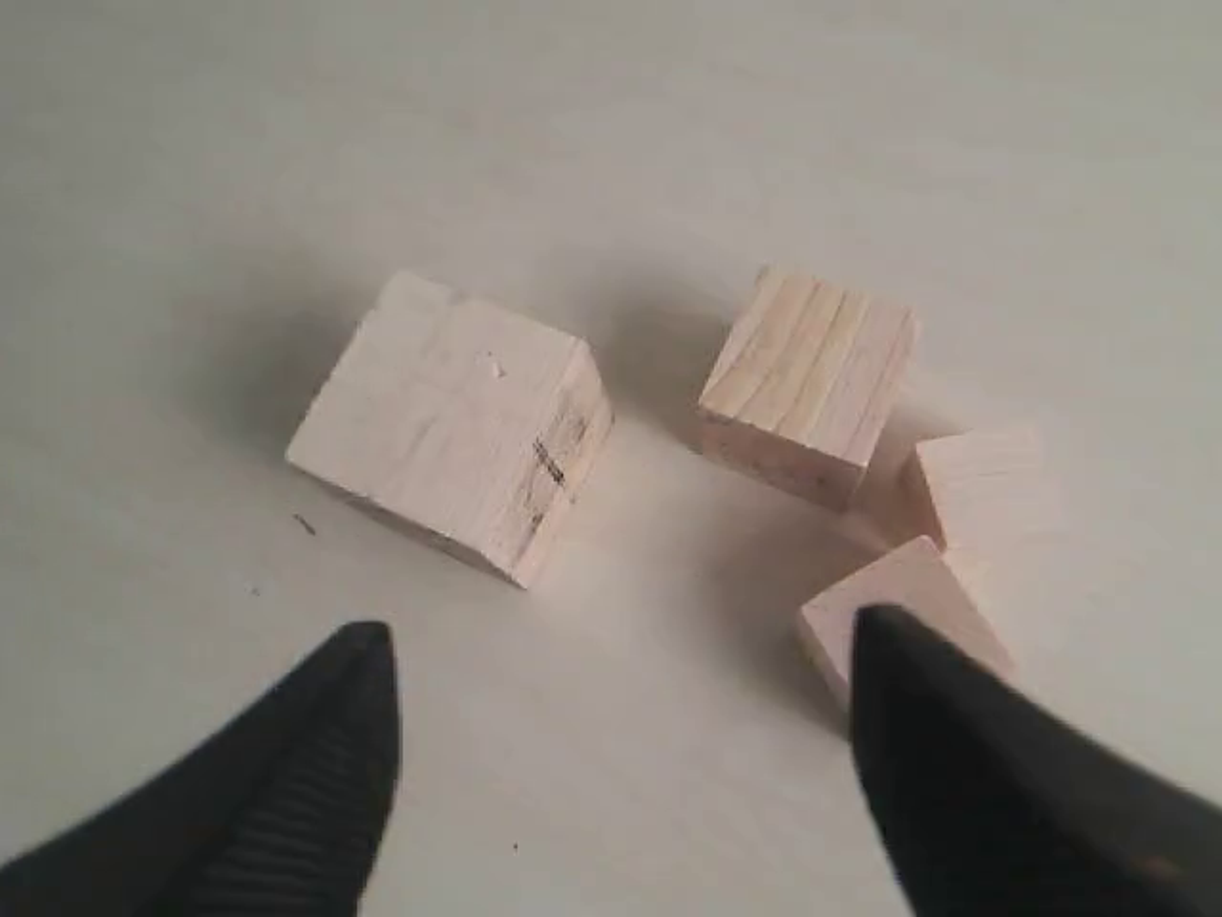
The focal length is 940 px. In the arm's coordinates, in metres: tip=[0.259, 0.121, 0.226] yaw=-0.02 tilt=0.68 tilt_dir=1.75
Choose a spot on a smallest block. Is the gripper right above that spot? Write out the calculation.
Smallest block: pixel (982, 495)
Where the gripper would land: (696, 709)
Error right in the image ≈ 0.099 m
Error up in the image ≈ 0.071 m
Image right, in the arm's axes = (cos(yaw), sin(yaw)) = (cos(-0.02), sin(-0.02)) = (1.000, -0.020)
Image up, in the arm's axes = (-sin(yaw), cos(yaw)) = (0.020, 1.000)
Move = error right × image right + error up × image up = 0.099 × (1.000, -0.020) + 0.071 × (0.020, 1.000) = (0.100, 0.069) m
Target = tip + move = (0.259, 0.121) + (0.100, 0.069) = (0.359, 0.190) m
Length of the move = √(0.100² + 0.069²) = 0.121 m
Lined up (within 0.02 m)? 0.121 ≥ 0.02, so no
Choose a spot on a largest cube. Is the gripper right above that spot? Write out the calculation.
Largest cube: pixel (461, 415)
Where the gripper would land: (696, 709)
Error right in the image ≈ -0.076 m
Error up in the image ≈ 0.093 m
Image right, in the arm's axes = (cos(yaw), sin(yaw)) = (cos(-0.02), sin(-0.02)) = (1.000, -0.020)
Image up, in the arm's axes = (-sin(yaw), cos(yaw)) = (0.020, 1.000)
Move = error right × image right + error up × image up = -0.076 × (1.000, -0.020) + 0.093 × (0.020, 1.000) = (-0.074, 0.095) m
Target = tip + move = (0.259, 0.121) + (-0.074, 0.095) = (0.185, 0.216) m
Length of the move = √((-0.074)² + 0.095²) = 0.120 m
Lined up (within 0.02 m)? 0.120 ≥ 0.02, so no
